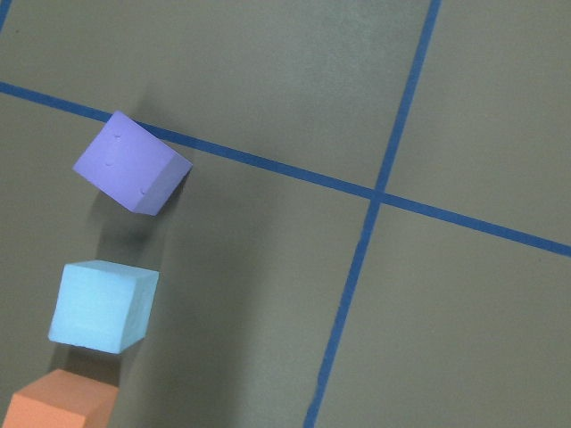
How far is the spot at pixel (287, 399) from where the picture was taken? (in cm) about 37.9 centimetres
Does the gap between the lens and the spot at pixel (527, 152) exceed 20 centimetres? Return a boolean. true
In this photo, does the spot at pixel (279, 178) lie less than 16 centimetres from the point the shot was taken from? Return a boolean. false
